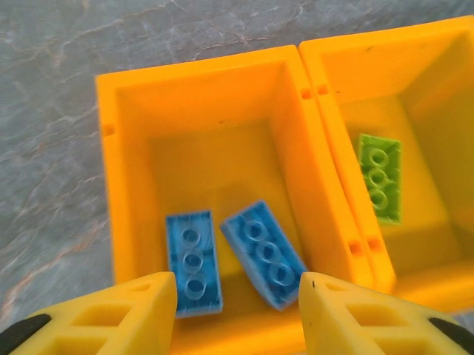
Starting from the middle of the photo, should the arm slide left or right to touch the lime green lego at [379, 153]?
right
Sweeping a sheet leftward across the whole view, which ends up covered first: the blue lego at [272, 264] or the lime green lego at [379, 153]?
the lime green lego
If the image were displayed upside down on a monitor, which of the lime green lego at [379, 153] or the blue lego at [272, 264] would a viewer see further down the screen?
the lime green lego
